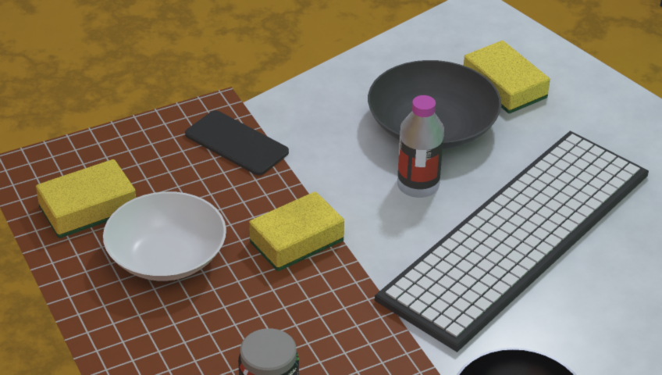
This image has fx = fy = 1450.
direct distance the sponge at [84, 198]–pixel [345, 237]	1.1ft
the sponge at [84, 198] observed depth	6.2ft
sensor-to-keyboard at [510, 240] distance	6.2ft
